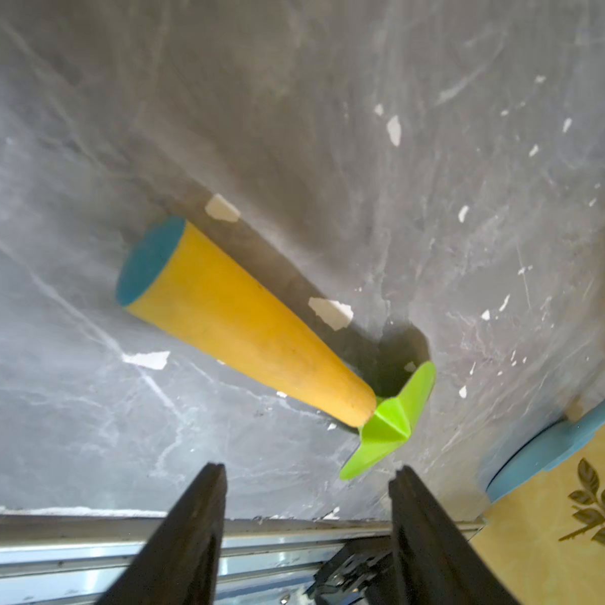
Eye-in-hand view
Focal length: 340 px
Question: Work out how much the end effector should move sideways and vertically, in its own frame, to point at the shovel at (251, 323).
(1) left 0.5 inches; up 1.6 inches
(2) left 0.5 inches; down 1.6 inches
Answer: 1

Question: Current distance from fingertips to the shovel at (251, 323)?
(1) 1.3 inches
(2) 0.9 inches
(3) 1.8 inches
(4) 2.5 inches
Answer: 3

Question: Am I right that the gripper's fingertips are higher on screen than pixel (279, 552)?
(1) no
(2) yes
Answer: 2

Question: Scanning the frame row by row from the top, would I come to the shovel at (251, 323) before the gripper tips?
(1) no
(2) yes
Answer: 2

